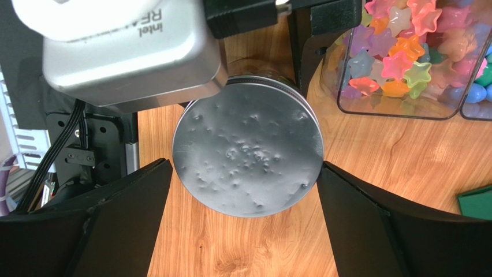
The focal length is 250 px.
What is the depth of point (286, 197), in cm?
14.4
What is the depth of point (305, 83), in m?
0.179
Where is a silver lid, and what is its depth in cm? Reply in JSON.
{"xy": [248, 147], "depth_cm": 13.4}
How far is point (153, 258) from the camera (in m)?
0.318
